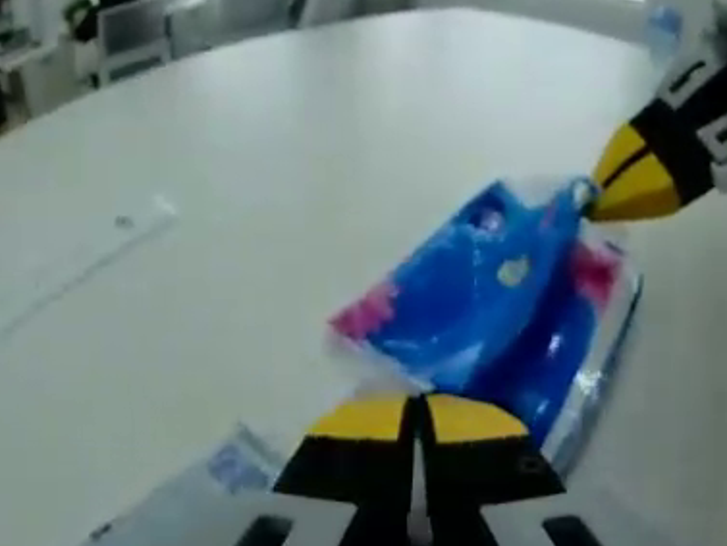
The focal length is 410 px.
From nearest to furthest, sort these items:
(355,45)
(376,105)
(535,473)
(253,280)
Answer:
(535,473), (253,280), (376,105), (355,45)

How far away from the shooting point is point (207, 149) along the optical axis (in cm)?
38.2

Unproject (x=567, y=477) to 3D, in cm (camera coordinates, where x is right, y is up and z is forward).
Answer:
(8.2, -8.9, 14.1)

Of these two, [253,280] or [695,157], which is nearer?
[695,157]

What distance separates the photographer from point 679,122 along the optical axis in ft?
0.46

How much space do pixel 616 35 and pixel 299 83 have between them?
1.86 metres

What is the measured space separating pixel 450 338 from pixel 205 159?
309mm

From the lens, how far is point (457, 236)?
0.656ft

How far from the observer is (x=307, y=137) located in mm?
391

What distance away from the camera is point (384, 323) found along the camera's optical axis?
0.17 m

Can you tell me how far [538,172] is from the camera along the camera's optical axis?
327 mm

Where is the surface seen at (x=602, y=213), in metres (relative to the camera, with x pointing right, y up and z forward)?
(0.113, 0.026, 0.169)

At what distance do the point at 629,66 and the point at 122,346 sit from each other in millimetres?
1086

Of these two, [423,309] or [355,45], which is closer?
[423,309]

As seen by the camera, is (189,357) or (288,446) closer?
(288,446)

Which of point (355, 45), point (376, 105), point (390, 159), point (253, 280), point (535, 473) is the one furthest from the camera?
point (355, 45)

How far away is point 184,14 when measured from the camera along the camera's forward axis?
2083 millimetres

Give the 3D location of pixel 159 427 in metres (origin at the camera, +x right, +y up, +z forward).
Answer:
(-0.097, -0.074, 0.166)

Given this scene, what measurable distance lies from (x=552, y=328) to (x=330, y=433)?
0.12 m

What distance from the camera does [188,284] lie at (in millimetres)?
237

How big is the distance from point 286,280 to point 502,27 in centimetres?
119.1

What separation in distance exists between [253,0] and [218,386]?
7.605ft

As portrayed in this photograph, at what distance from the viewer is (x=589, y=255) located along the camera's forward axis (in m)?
0.18
